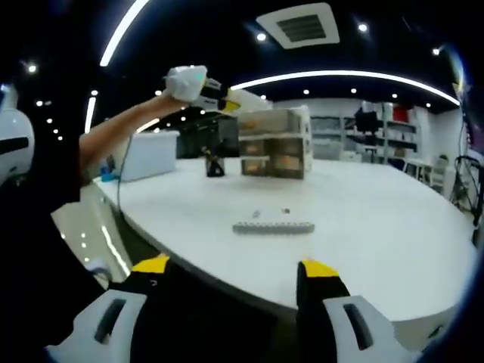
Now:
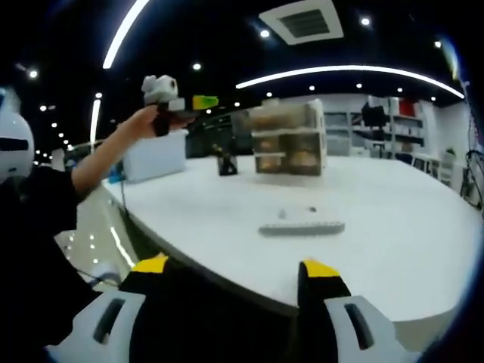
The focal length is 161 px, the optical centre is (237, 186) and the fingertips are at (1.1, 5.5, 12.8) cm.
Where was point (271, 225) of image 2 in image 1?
[244, 224]
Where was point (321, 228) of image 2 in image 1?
[290, 228]
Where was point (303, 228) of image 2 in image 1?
[273, 227]
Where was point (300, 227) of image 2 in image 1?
[270, 226]
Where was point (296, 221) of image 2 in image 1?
[267, 221]
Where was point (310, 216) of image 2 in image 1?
[283, 217]
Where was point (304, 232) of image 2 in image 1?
[274, 232]
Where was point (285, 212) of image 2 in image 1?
[259, 213]
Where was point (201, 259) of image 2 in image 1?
[192, 259]
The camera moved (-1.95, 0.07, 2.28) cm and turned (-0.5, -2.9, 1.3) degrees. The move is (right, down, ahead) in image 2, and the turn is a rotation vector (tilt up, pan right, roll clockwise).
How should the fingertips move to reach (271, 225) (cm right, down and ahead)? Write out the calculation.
Same point in image 1: (244, 224)
Lens distortion: small
With the camera's turn undone = (244, 224) rotated by (0.5, 2.9, -1.3) degrees = (253, 222)
Disparity in x = 253 - 271 = -18 px
Pixels from centre = 253 - 237 = 16 px
Depth = (focal length * move right - pixels from centre * move ahead) / disparity = (161 * (-1.95) - 16 * 2.28) / (-18) = (-313.95 - 36.48) / (-18) = -350.43 / (-18) = 19.5 cm
Right of the camera: about 4.3 cm
Down from the camera: about 4.9 cm
Offset = (right, down, depth) - fingertips = (4.3, 4.9, 19.5) - (1.1, 5.5, 12.8) = (3.2, -0.6, 6.7) cm
Between the fingers? no
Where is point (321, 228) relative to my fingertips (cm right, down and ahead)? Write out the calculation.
Same point in image 1: (290, 228)
Lens distortion: too large to triangulate
Estimated depth: about 17.3 cm
Right of the camera: about 10.2 cm
Down from the camera: about 5.1 cm
Offset = (right, down, depth) - fingertips = (10.2, 5.1, 17.3) - (1.1, 5.5, 12.8) = (9.1, -0.4, 4.5) cm
Between the fingers? no
